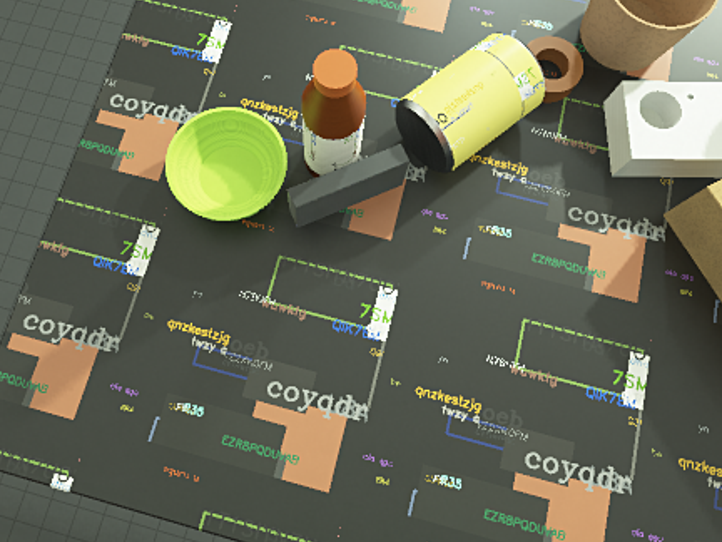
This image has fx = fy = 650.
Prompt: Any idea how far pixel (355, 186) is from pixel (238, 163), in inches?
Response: 5 in.

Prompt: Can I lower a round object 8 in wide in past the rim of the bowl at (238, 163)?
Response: No.

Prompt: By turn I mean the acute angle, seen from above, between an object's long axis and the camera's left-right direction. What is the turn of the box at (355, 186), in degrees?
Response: 24 deg.

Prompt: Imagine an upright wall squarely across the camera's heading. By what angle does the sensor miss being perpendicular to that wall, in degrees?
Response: 14 deg.

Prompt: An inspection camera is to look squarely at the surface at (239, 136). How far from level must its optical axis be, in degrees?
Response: 46 deg.

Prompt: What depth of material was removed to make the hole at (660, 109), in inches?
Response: 1 in.

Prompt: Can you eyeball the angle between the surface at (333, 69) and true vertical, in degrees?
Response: 90 deg.

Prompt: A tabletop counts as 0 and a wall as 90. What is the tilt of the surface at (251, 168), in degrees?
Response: 2 deg.

